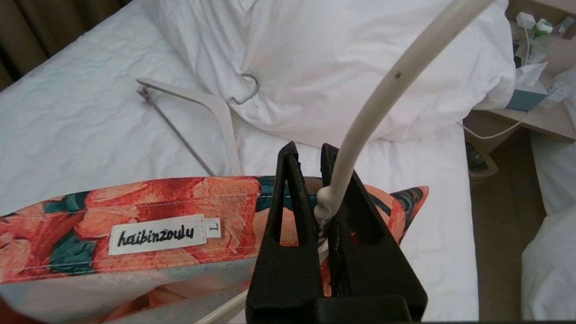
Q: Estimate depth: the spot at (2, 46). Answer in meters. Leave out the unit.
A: 1.126
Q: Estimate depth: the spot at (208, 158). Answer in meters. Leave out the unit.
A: 0.710
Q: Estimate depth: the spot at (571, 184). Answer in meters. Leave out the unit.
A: 1.034
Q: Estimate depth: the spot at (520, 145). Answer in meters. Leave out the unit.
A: 1.439
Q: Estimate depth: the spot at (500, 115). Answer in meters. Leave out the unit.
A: 1.124
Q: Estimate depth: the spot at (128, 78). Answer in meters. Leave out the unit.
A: 0.803
